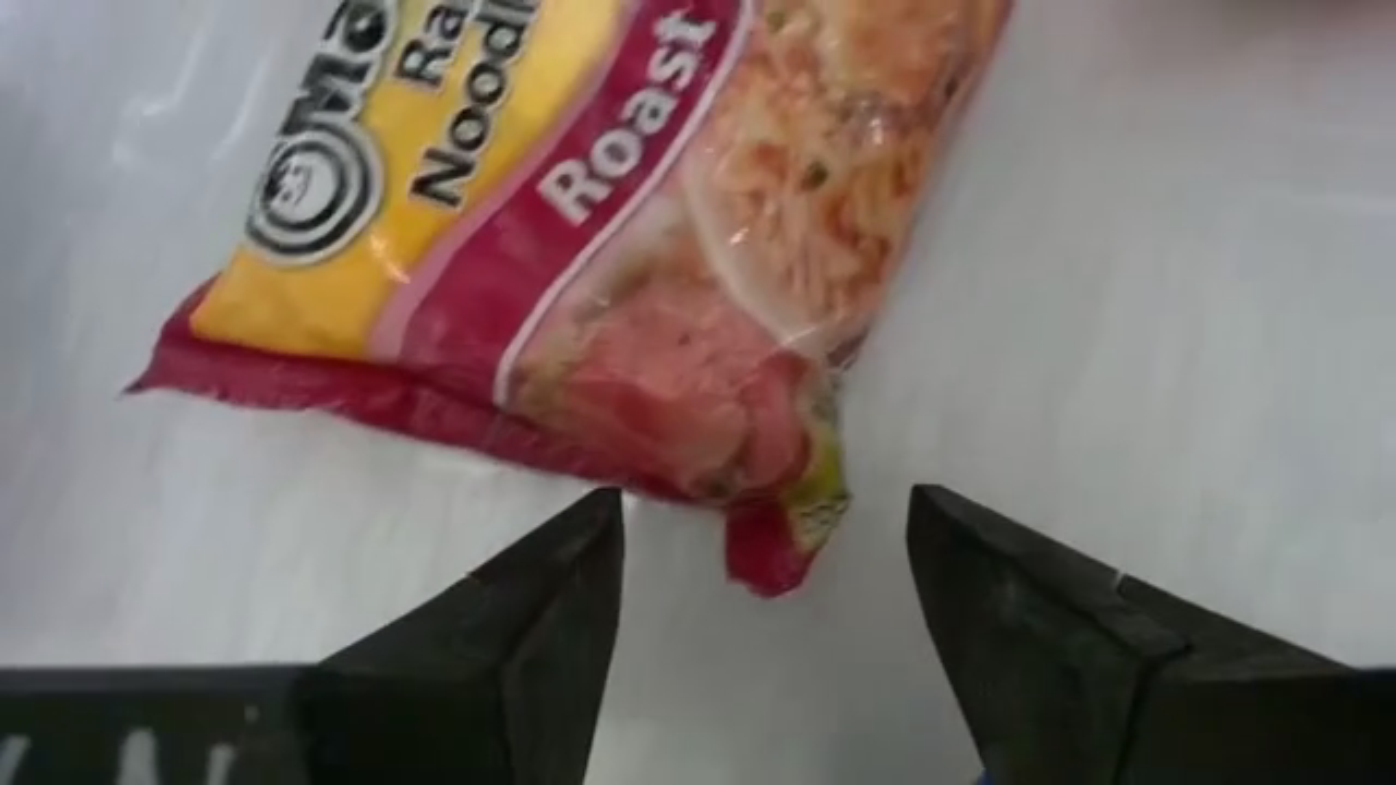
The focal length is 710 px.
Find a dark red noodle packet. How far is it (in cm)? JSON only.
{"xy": [635, 243], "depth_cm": 9.5}
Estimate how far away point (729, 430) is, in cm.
9.5
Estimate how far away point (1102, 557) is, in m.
0.123
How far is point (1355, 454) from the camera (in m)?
0.123
